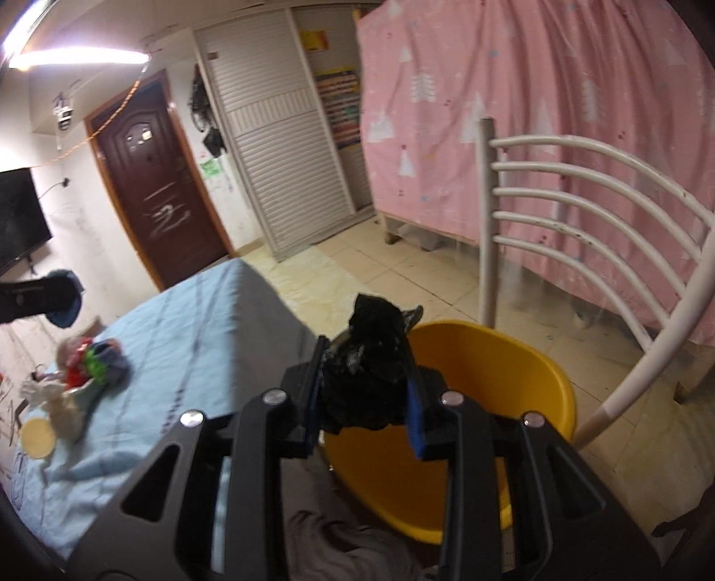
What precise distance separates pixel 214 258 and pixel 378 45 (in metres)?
2.274

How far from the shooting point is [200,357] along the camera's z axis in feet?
0.634

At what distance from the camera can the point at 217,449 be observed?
0.202 ft

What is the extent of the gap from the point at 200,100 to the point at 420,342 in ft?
6.731

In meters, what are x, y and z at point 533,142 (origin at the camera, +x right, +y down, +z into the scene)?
(0.208, -0.168, 0.254)

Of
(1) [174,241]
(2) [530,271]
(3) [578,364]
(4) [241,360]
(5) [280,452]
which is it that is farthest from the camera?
(1) [174,241]

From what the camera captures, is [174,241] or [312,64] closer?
[312,64]

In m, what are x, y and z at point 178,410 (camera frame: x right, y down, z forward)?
(-0.131, 0.092, 0.149)

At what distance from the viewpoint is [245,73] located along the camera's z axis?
4.518 feet

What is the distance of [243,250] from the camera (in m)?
2.473

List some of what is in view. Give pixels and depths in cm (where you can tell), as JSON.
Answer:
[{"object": "yellow tub", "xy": [491, 371], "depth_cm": 28.9}, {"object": "white metal chair", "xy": [581, 233], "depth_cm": 23.3}, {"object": "crumpled black bag", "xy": [368, 371], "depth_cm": 9.5}, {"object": "round yellow brush", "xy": [38, 439]}, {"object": "light blue cloth", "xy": [187, 339], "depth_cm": 21.7}]

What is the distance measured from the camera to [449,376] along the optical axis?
335mm

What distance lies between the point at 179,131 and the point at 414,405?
264.5 centimetres

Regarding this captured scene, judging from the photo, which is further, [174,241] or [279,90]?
[174,241]

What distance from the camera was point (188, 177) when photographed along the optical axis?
79.91 inches

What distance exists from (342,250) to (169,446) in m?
1.939

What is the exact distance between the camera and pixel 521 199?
2.802 feet

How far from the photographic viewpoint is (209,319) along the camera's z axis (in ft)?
0.761
